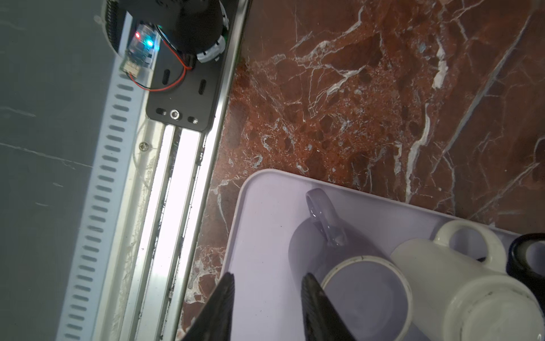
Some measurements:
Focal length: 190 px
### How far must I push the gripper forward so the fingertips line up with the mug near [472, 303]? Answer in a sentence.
Counting only the direction the gripper points, the mug near [472, 303] is ahead of the jaw tips by 1.0 in.

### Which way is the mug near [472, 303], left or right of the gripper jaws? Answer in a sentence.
To center on the mug near [472, 303], the arm must translate right.

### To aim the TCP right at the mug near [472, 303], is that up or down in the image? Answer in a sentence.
In the camera picture, the jaws need to travel toward the mug near [472, 303] by going down.

